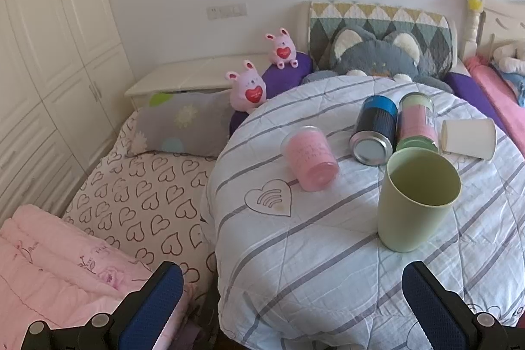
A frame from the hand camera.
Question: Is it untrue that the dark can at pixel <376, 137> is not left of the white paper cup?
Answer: Yes.

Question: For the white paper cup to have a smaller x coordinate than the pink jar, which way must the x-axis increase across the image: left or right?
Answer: Left.

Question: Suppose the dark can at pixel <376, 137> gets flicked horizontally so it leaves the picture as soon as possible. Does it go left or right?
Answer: Right.

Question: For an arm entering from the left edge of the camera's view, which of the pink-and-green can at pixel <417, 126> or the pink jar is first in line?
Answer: The pink jar.

